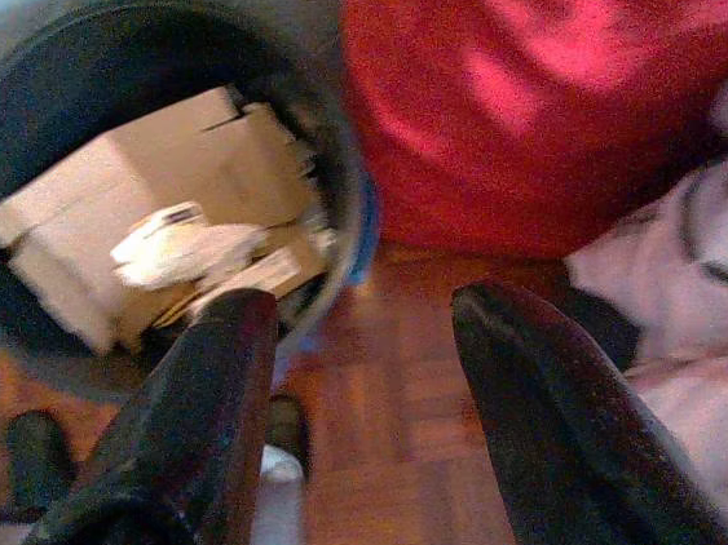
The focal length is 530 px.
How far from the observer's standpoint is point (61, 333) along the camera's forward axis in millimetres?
425

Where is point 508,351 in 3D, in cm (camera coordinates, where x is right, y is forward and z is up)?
(2.2, 7.9, -1.2)

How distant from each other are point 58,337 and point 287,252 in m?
0.202

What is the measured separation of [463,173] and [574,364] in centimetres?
34.8

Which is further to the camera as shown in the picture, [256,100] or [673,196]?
[256,100]

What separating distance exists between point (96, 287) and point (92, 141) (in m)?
0.131

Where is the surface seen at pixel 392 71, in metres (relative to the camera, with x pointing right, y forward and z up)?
(0.018, 0.334, 0.129)

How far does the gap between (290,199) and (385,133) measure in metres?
0.143

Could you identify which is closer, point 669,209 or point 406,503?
point 669,209

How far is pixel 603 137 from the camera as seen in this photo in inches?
13.87

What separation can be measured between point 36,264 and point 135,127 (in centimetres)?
14.6

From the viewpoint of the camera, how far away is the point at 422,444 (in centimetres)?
65.0

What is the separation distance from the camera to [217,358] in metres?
0.069

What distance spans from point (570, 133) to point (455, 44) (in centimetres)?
10.9

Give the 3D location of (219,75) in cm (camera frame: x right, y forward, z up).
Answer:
(-13.2, 47.3, 18.0)

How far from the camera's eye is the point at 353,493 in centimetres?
64.3

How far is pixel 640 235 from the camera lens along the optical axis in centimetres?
37.8

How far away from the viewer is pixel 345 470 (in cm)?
64.6

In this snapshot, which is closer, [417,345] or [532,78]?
[532,78]

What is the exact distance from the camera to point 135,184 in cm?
47.9

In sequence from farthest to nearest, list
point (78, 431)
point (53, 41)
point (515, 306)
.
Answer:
point (78, 431) → point (53, 41) → point (515, 306)

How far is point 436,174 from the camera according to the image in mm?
409

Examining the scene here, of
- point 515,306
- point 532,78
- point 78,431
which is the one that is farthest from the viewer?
point 78,431
